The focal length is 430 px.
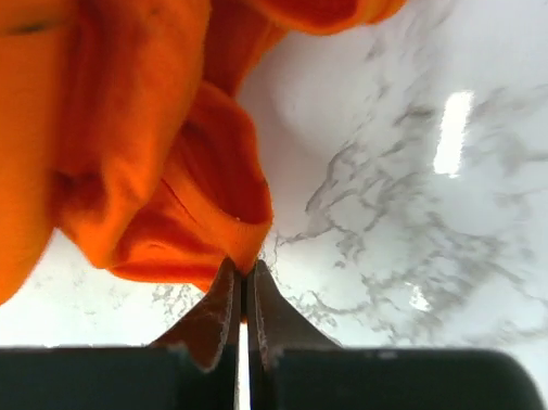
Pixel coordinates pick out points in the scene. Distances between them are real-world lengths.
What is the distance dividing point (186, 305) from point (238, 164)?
89 millimetres

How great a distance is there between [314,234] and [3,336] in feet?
0.711

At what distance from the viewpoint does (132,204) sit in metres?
0.140

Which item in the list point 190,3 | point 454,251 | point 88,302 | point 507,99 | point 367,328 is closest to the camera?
point 190,3

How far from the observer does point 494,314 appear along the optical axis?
0.164 m

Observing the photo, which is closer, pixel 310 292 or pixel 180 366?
pixel 180 366

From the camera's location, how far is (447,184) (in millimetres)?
152

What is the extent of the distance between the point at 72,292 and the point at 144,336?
0.047 metres

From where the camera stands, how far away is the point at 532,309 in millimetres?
159

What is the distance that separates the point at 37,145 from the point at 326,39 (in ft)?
0.333

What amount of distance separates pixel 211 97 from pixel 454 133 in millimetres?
83

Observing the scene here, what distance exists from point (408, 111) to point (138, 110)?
89mm

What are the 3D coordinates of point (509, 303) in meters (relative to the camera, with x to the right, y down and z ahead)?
(0.087, 0.037, 0.161)

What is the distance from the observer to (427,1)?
135 millimetres

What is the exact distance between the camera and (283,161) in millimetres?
165

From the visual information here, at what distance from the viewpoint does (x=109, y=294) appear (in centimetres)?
21.6

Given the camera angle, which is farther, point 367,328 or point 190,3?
point 367,328

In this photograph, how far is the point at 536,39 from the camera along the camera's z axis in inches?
5.14

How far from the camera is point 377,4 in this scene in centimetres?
12.5

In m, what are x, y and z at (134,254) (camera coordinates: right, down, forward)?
(-0.056, 0.020, 0.166)

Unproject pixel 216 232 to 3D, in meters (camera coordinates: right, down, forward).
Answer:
(-0.020, 0.009, 0.144)

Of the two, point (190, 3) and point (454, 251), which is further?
point (454, 251)

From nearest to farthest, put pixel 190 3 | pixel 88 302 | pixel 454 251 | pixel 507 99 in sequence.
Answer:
pixel 190 3 < pixel 507 99 < pixel 454 251 < pixel 88 302
